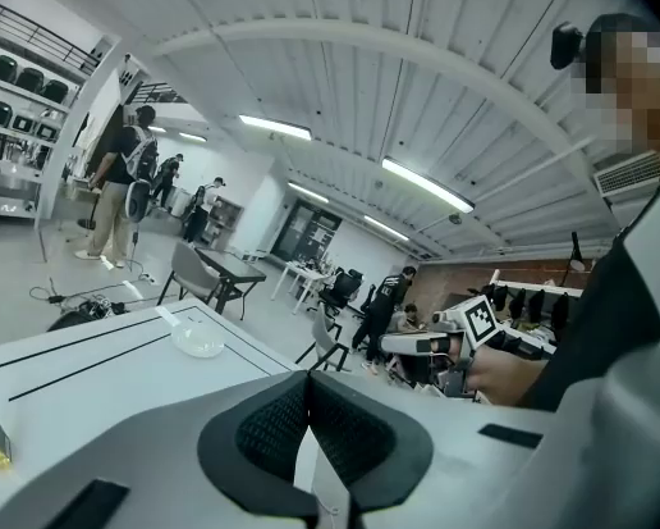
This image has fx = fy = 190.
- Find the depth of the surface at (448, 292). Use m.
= 4.06
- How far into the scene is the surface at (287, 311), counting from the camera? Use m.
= 3.45
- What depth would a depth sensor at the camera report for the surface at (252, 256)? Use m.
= 5.18
